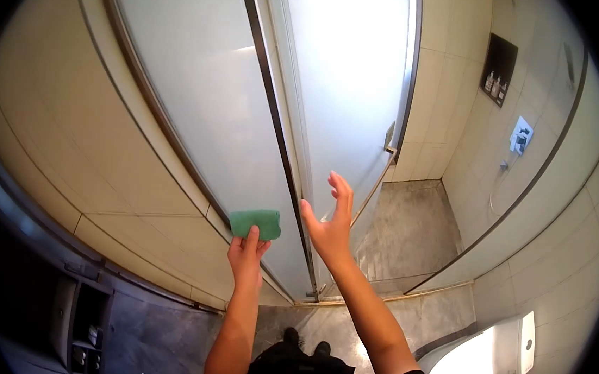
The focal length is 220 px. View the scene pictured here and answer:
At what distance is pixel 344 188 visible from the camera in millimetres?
350

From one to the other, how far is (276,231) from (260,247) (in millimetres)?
61

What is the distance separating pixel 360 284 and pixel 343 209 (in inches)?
5.51

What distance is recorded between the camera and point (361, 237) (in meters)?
1.58

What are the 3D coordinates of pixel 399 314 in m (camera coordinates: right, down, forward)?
(0.728, 0.899, 1.224)

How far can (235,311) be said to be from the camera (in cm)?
33.4

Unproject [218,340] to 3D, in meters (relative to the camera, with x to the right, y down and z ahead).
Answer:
(-0.156, 0.302, 0.326)

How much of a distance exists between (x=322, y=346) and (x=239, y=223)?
4.090 ft

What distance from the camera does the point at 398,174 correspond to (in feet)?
6.04

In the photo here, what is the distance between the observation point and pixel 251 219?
0.41 metres

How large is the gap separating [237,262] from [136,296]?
5.364 feet

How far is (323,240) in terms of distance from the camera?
13.77 inches

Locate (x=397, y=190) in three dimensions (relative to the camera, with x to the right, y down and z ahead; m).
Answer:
(0.923, 0.030, 1.897)

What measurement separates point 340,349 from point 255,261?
4.206ft

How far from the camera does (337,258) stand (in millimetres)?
348

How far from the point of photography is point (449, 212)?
1.58m

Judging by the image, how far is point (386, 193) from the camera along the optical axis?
191.7 cm

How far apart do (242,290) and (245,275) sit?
2.9 centimetres
